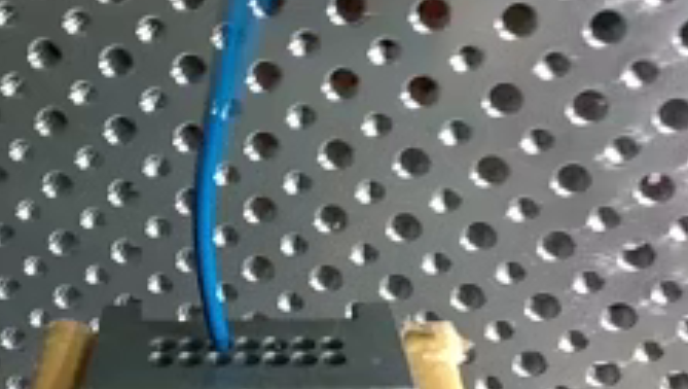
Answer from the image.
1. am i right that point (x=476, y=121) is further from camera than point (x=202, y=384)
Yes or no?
yes
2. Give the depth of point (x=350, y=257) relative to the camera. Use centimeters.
about 26.5 centimeters
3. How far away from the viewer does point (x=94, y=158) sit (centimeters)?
about 26.1 centimeters
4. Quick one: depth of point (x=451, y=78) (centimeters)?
about 23.8 centimeters
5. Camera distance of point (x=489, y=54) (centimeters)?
about 23.4 centimeters
